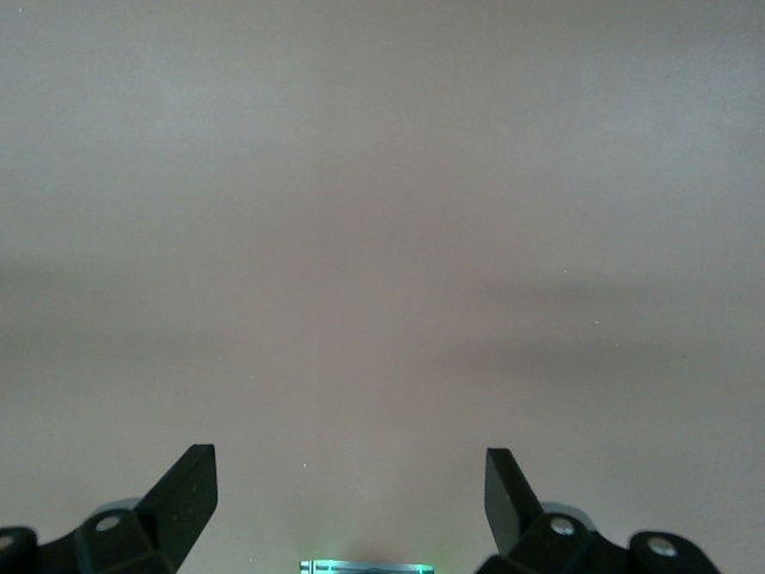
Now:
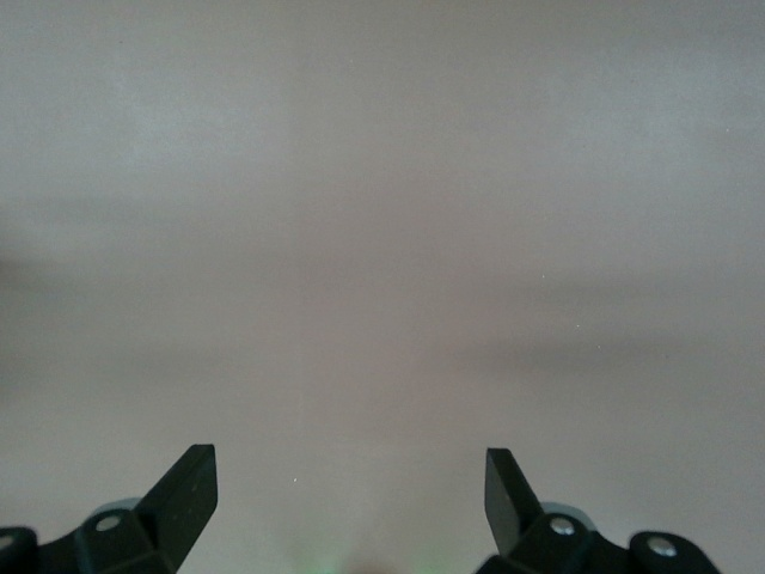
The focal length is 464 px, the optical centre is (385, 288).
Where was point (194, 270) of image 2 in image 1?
[213, 250]
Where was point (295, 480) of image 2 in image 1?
[305, 465]
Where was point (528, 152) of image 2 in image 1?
[558, 144]
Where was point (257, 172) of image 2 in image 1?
[282, 153]
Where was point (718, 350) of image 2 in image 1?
[736, 353]
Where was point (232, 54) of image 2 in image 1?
[262, 30]
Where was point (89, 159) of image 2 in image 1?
[110, 132]
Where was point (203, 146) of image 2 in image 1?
[228, 123]
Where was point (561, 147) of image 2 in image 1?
[591, 141]
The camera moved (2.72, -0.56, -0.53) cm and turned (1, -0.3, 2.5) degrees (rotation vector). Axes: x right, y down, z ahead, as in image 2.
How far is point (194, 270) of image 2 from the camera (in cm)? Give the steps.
Match in image 1: (213, 250)
Lens distortion: small
Without the rotation = (213, 250) rotated by (-1, 0.3, -2.5) degrees = (215, 266)
Parallax in x = 215 - 194 = 21 px
Pixels from centre = 215 - 385 = -170 px
Depth = (focal length * move right - pixels from centre * move ahead) / parallax = (464 * 2.72 - (-170) * (-0.53)) / 21 = (1262.08 - 90.1) / 21 = 1171.98 / 21 = 55.8 cm
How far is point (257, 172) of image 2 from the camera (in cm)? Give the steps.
Match in image 1: (282, 153)
Lens distortion: small
Without the rotation = (282, 153) rotated by (-1, 0.3, -2.5) degrees = (279, 166)
Parallax in x = 279 - 257 = 22 px
Pixels from centre = 279 - 385 = -106 px
Depth = (focal length * move right - pixels from centre * move ahead) / parallax = (464 * 2.72 - (-106) * (-0.53)) / 22 = (1262.08 - 56.18) / 22 = 1205.9 / 22 = 54.8 cm
